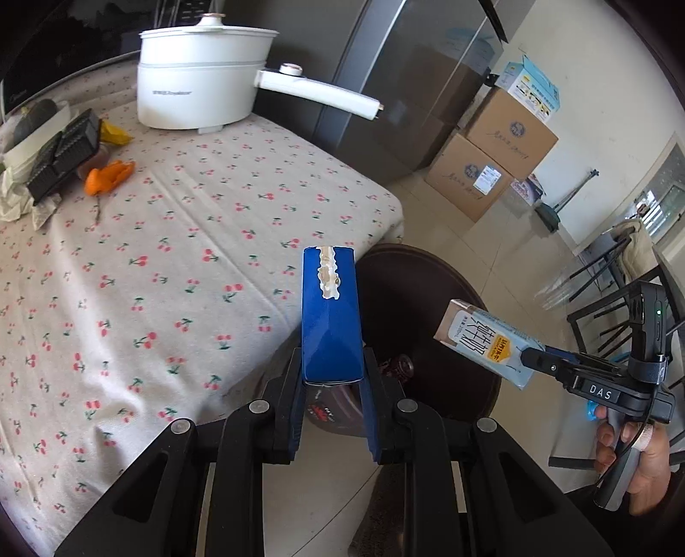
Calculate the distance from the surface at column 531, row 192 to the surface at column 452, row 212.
roughly 152.5 cm
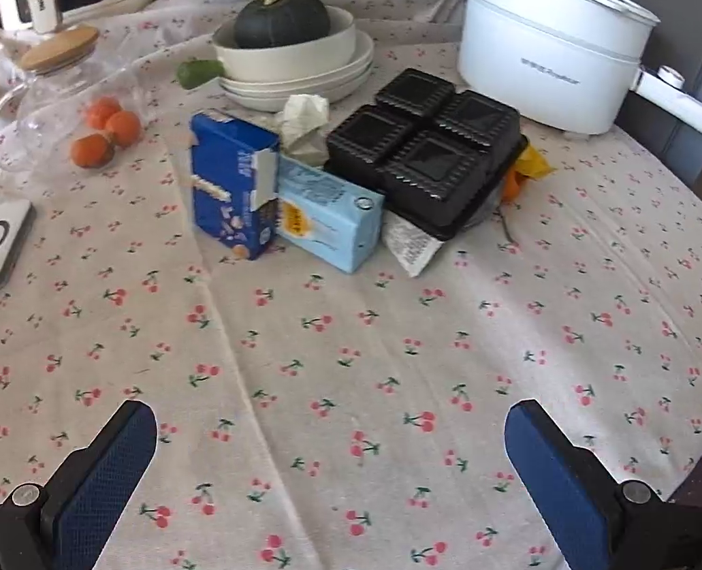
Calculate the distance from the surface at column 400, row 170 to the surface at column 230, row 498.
roughly 21.2 cm
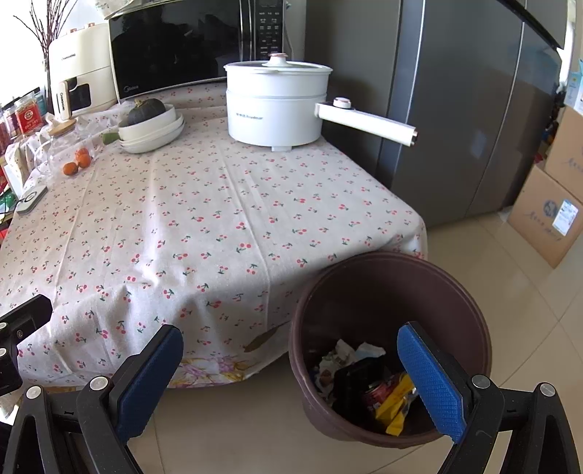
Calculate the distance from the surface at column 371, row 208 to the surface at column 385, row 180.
roughly 24.4 cm
